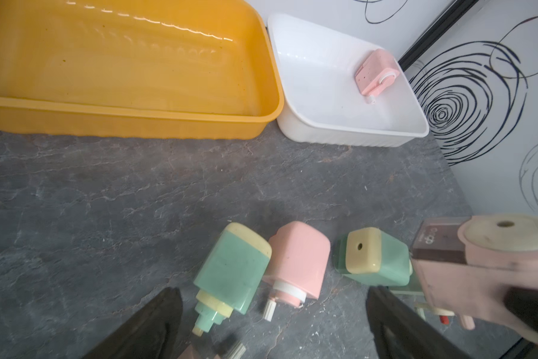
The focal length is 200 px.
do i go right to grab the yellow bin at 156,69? no
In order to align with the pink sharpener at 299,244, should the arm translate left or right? right
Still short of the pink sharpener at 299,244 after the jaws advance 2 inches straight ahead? yes
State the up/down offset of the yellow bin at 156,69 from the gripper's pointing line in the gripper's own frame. 3.7 inches up
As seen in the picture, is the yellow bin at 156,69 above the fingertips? yes
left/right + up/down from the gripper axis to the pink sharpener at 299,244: 1.2 inches right; 2.6 inches down
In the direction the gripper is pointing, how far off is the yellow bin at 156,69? 11.5 inches
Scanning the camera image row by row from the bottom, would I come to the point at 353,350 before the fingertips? yes
